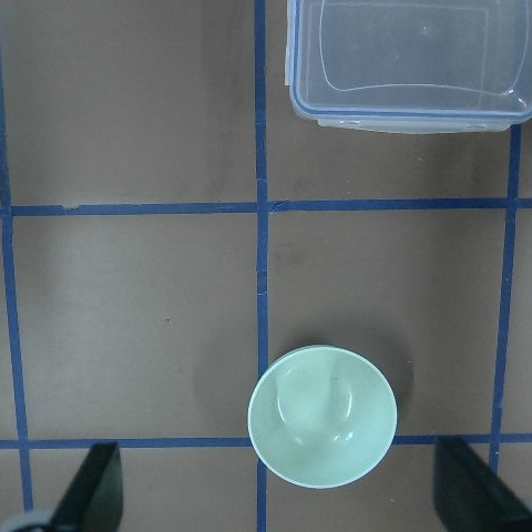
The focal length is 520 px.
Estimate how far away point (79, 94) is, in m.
0.477
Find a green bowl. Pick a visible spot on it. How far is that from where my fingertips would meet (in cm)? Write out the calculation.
Where the fingertips would meet: pixel (274, 451), depth ≈ 16.0 cm
Green bowl: pixel (324, 405), depth ≈ 51.6 cm
Forward = object depth - fingertip depth = 51.6 - 16.0 = 35.6 cm
Right of the fingertips ≈ 7.6 cm
Down from the fingertips ≈ 8.2 cm
Distance = √(forward² + right² + down²) = √(35.6² + 7.6² + 8.2²) = 37.3 cm
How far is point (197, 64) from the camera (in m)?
0.473
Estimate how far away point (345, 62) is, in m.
0.401
